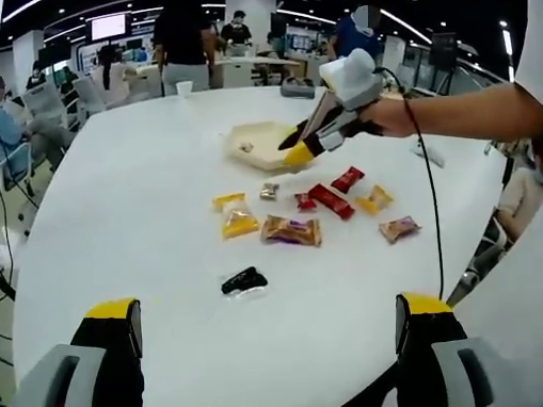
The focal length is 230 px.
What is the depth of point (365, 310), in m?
0.226
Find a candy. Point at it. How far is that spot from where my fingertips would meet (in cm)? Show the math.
Where the fingertips would meet: at (259, 281), depth ≈ 12.4 cm
Candy: at (318, 193), depth ≈ 38.5 cm
Ahead = object depth − fingertip depth = 38.5 − 12.4 = 26.1 cm
Right of the fingertips ≈ 9.6 cm
Down from the fingertips ≈ -5.2 cm
Distance = √(ahead² + right² + down²) = √(26.1² + 9.6² + (-5.2)²) = 28.3 cm
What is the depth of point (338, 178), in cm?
42.8
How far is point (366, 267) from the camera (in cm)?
27.6
